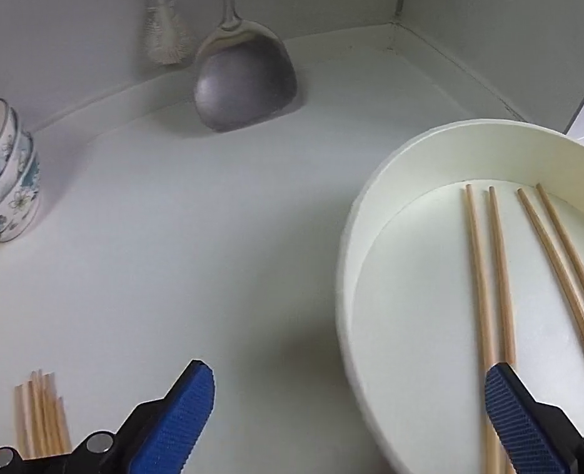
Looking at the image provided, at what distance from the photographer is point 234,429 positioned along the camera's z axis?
0.706 feet

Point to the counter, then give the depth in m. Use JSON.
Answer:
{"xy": [224, 251], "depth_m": 0.287}

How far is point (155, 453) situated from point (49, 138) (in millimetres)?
385

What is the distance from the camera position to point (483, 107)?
13.90 inches

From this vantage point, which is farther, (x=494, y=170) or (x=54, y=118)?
(x=54, y=118)

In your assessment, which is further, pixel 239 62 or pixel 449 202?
pixel 239 62

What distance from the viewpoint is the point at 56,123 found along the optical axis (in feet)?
1.107

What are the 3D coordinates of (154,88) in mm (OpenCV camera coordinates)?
(-149, -156, 366)

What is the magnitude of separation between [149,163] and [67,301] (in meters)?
0.147

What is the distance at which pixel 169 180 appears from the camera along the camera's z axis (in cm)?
32.9

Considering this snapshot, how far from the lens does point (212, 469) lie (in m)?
0.201

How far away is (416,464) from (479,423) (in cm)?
4.6

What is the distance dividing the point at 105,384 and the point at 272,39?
31.0 centimetres

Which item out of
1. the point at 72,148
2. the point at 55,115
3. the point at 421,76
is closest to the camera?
the point at 55,115

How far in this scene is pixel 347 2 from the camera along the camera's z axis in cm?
38.4

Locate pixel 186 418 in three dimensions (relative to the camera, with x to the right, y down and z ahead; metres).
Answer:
(-0.030, 0.048, 0.093)

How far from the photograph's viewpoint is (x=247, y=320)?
25.6cm

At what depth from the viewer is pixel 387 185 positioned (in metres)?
0.227
